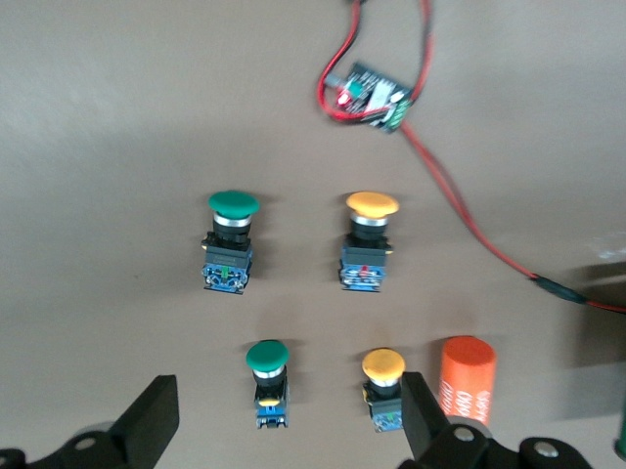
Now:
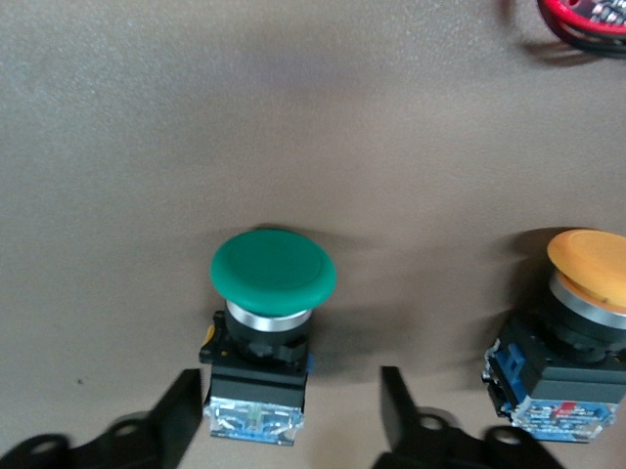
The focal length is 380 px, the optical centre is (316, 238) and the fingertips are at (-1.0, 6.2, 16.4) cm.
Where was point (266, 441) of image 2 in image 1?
[230, 291]
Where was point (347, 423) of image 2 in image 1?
[274, 304]
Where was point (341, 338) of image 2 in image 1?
[267, 254]
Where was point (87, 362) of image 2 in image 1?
[141, 264]
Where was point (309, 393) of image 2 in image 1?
[252, 283]
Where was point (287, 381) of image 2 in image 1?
[240, 255]
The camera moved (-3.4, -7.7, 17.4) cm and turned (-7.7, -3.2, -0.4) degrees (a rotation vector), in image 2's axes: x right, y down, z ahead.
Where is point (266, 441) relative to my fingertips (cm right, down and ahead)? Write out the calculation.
In image 1: (230, 291)
Lens distortion: small
Corrected for the turn = (230, 291) rotated by (7.7, 3.2, 0.4) degrees = (253, 239)
Parallax in y = 239 - 441 = -202 px
Pixels from centre = 239 - 238 = 1 px
Depth = (focal length · move down - pixels from centre · move ahead) / parallax = (380 · (-7.7) - 1 · 17.4) / (-202) = (-2926 - 17.4) / (-202) = -2943.4 / (-202) = 14.6 cm
Right of the camera = (x - centre x) · depth / focal length = (266 - 316) · 14.6 / 380 = -1.9 cm
Down from the camera = (y - centre y) · depth / focal length = (441 - 238) · 14.6 / 380 = 7.8 cm
From the fingertips = (right, down, depth) - fingertips = (-1.9, 7.8, 14.6) - (-1.0, 6.2, 16.4) = (-0.9, 1.6, -1.8) cm
Between the fingers? maybe
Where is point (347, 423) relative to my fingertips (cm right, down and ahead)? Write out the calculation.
In image 1: (274, 304)
Lens distortion: small
Corrected for the turn = (274, 304) rotated by (7.7, 3.2, 0.4) degrees = (296, 252)
Parallax in y = 252 - 423 = -171 px
Pixels from centre = 252 - 238 = 14 px
Depth = (focal length · move down - pixels from centre · move ahead) / parallax = (380 · (-7.7) - 14 · 17.4) / (-171) = (-2926 - 243.6) / (-171) = -3169.6 / (-171) = 18.5 cm
Right of the camera = (x - centre x) · depth / focal length = (347 - 316) · 18.5 / 380 = 1.5 cm
Down from the camera = (y - centre y) · depth / focal length = (423 - 238) · 18.5 / 380 = 9.0 cm
From the fingertips = (right, down, depth) - fingertips = (1.5, 9.0, 18.5) - (-1.0, 6.2, 16.4) = (2.5, 2.8, 2.1) cm
Between the fingers? no
